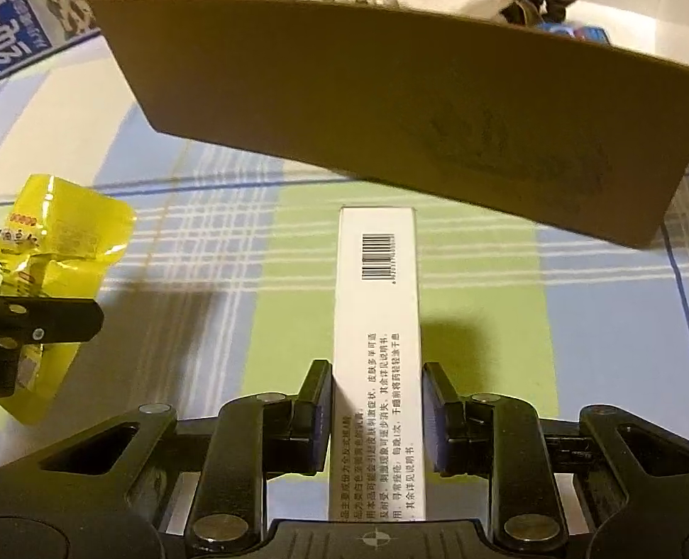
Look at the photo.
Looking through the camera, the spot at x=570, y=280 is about twenty-five centimetres away.
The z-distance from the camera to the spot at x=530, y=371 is twenty-three centimetres.
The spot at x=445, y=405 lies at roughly ten centimetres from the camera.
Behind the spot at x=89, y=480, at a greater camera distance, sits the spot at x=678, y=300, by seventeen centimetres.
